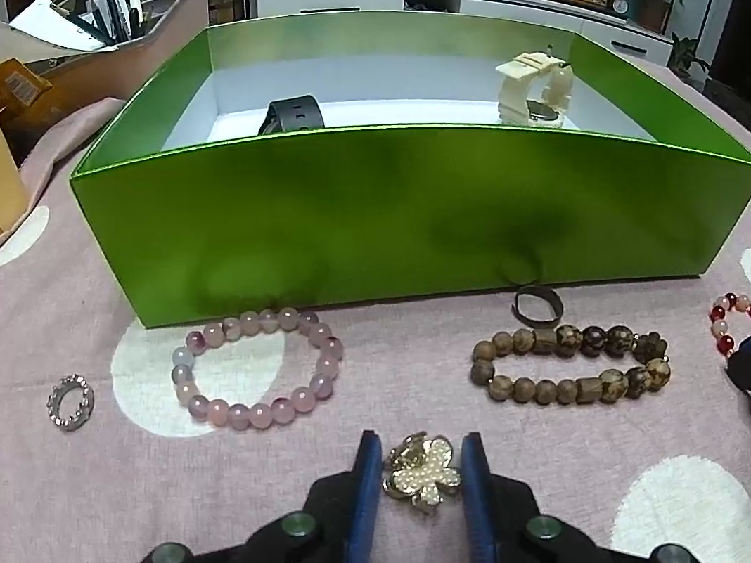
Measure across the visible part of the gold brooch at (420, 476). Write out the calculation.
True span ≈ 2.0 cm
Edges: (410, 500), (439, 436)
Span in the image = sqrt((439 - 410)^2 + (500 - 436)^2) = 70 px
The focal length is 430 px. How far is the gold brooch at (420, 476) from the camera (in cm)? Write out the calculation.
Depth = focal length * true span / span in the image = 430 * 2.0 / 70 = 12.3 cm
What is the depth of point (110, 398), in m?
0.130
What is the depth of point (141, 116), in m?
0.138
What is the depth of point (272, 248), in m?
0.133
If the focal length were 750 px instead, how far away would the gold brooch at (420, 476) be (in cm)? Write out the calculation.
Depth = focal length * true span / span in the image = 750 * 2.0 / 70 = 21.4 cm
